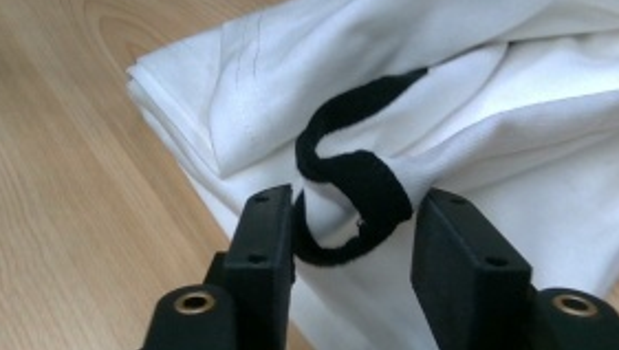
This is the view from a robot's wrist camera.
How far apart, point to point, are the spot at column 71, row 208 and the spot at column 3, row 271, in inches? 1.2
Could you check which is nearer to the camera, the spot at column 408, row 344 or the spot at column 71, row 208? spot at column 408, row 344
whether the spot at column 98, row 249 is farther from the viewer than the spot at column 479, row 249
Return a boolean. true
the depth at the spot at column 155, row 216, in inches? 6.9
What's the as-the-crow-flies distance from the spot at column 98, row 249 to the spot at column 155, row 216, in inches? 0.9
